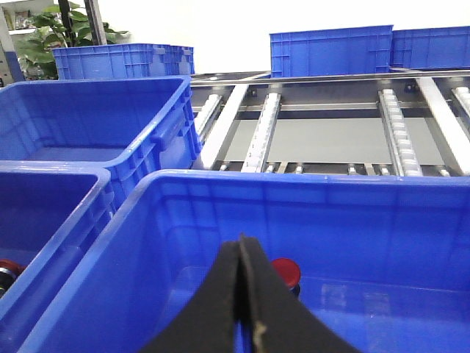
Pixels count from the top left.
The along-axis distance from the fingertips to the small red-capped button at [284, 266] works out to 10 in.
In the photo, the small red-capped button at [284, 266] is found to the right of the gripper.
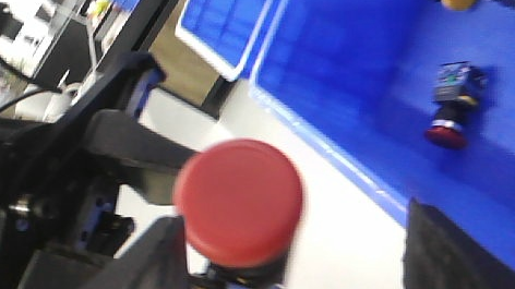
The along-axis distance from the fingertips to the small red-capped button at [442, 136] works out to 14 in.
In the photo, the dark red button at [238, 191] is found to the left of the gripper.
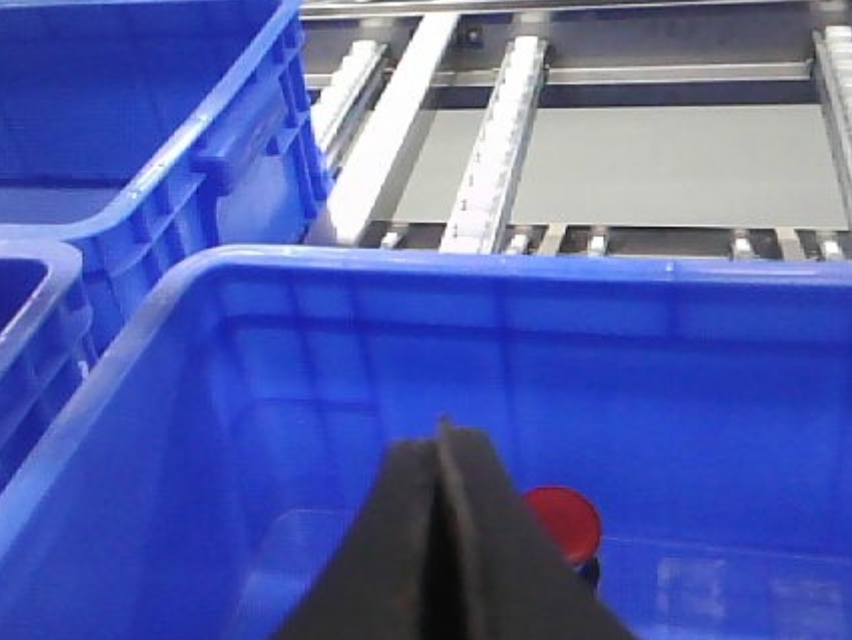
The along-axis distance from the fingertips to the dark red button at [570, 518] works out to 9 in.
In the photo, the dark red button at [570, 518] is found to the right of the gripper.
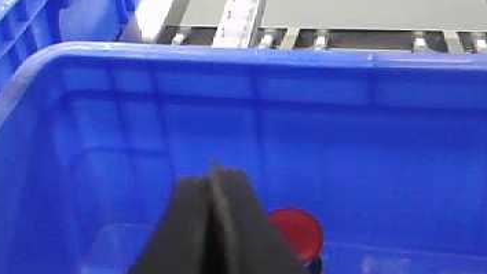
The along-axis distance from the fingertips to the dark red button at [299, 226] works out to 9 in.
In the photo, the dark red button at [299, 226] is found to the right of the gripper.
